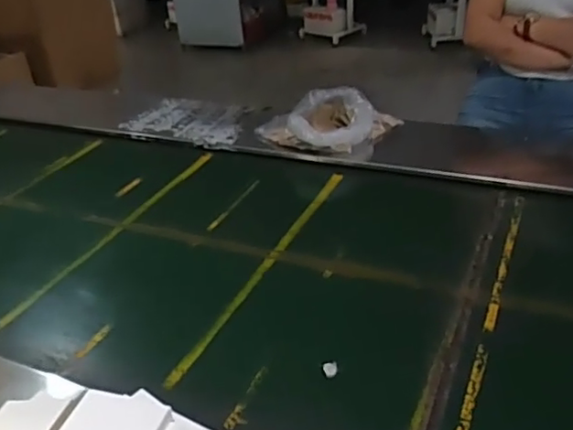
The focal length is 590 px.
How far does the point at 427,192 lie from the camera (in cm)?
119.6

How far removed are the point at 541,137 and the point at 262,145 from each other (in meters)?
0.755

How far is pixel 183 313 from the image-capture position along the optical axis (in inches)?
42.32

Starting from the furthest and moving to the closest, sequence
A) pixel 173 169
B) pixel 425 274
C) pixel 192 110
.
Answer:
1. pixel 192 110
2. pixel 173 169
3. pixel 425 274

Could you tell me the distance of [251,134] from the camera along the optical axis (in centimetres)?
149.6

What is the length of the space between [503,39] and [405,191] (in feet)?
1.676

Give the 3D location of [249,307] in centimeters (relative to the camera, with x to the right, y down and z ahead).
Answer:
(-6.0, 15.1, 95.4)

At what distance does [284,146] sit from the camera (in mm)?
1430

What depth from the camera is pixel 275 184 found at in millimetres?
1383

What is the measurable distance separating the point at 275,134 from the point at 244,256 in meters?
0.452

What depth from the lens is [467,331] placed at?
2.890 ft

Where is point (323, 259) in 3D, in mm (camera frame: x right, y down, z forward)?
(67, 81, 1064)

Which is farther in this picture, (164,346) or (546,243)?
(546,243)

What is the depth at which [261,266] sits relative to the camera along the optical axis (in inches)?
41.56

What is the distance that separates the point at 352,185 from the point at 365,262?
0.267 metres

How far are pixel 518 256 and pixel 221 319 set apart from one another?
0.803 m

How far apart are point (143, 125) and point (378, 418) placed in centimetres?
111.6

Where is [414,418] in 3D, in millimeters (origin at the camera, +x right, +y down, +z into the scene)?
(164, 261, 753)

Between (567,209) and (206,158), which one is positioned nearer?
(567,209)

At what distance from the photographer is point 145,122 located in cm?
163.0

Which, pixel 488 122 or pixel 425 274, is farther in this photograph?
pixel 488 122

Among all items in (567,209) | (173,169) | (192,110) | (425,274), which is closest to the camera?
(425,274)

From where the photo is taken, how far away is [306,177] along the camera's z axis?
1418mm
